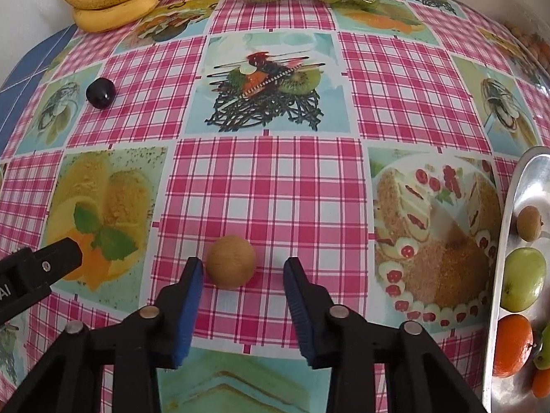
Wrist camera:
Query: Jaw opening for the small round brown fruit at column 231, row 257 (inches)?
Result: ~1.0 inches
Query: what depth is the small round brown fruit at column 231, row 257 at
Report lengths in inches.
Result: ~4.8 inches
